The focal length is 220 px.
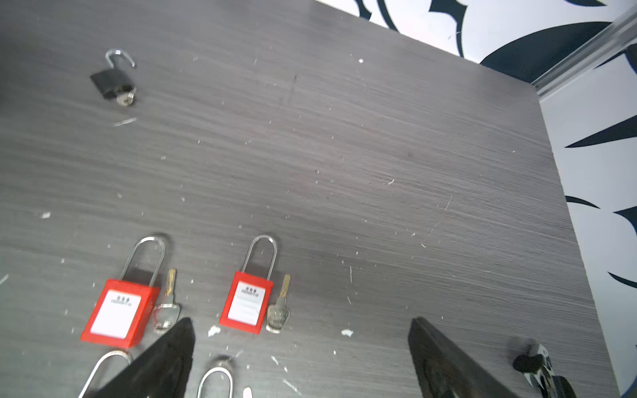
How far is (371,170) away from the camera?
31.7 centimetres

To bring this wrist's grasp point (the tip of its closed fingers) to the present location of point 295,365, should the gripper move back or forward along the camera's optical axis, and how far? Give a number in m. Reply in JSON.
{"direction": "forward", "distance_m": 0.127}

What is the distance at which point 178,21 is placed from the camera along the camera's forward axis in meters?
0.329

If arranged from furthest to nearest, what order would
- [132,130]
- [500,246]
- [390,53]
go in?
[390,53] > [500,246] > [132,130]

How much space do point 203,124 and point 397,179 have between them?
0.273m

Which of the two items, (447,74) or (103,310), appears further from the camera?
(447,74)

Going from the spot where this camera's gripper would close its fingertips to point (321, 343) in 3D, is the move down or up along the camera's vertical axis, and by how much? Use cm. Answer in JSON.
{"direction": "down", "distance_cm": 8.9}

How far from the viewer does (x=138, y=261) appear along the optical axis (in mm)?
221

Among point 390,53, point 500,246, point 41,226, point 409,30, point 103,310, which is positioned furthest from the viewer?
point 409,30

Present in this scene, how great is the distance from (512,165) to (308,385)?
459 millimetres

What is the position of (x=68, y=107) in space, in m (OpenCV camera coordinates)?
(-0.269, -0.100, 0.254)

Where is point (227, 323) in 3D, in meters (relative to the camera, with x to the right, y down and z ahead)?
(-0.070, 0.105, 0.203)

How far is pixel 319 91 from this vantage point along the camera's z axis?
0.344 meters

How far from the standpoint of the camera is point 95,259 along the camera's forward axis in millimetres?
214

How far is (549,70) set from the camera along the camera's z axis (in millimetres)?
487

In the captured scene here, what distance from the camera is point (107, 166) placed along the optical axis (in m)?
0.243

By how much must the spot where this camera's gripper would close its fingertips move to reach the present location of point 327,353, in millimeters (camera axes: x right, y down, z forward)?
(25, 98, 137)

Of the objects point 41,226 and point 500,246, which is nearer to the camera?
point 41,226

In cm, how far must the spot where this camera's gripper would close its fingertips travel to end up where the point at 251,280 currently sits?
13.7

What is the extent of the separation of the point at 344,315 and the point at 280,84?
30.4 centimetres

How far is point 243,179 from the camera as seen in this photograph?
0.272 meters

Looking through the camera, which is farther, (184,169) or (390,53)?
(390,53)

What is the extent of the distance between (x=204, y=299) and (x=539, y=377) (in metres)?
0.384

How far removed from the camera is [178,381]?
8.2cm

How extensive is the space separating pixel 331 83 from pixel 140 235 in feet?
1.057

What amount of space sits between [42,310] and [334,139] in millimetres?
347

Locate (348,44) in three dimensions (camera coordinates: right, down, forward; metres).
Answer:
(0.080, -0.260, 0.396)
